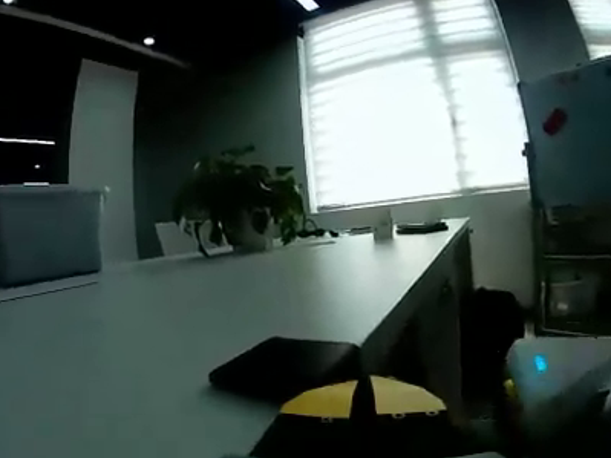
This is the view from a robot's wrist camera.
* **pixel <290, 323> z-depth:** 21.1 cm
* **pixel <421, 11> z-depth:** 209.0 cm
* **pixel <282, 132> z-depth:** 275.6 cm
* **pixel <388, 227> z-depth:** 82.2 cm
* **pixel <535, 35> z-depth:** 162.3 cm
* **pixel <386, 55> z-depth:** 226.9 cm
